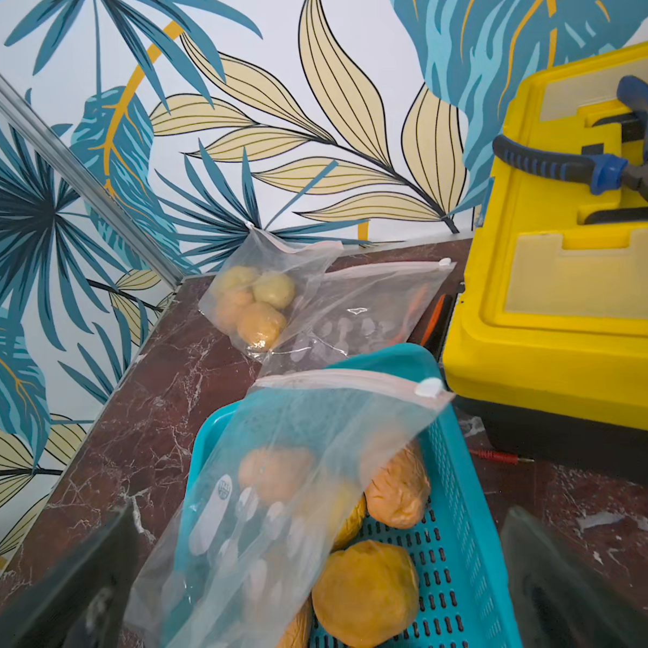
How much further along its pointing direction must the tool tip go to reach the level of the teal basket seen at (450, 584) in millimetres?
about 122 millimetres
What left/right and up/down correction puts the teal basket dead ahead of the jaws in millimetres?
right 112 millimetres, down 238 millimetres
